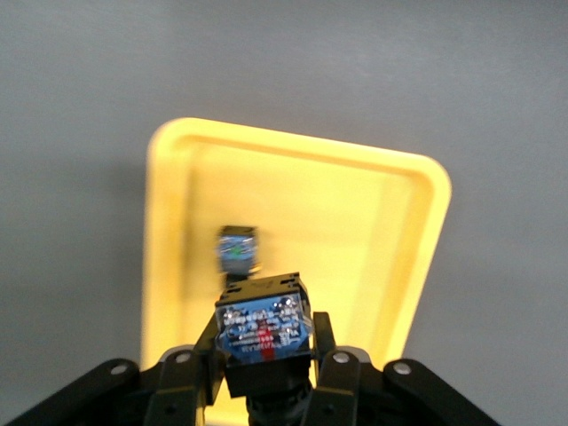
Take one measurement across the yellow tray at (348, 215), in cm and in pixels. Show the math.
Real size ≈ 27.3 cm
Opposite edges: (144, 242), (433, 253)
Size in pixels = √((433 - 144)² + (253 - 242)²) = 289 px
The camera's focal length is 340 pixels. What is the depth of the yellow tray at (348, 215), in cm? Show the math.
Depth = focal length · real size / size in pixels = 340 · 27.3 / 289 = 32.1 cm
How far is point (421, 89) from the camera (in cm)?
30.5
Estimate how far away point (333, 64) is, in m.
0.30
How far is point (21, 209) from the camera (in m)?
0.35
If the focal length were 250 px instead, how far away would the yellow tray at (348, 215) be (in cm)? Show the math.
Depth = focal length · real size / size in pixels = 250 · 27.3 / 289 = 23.6 cm
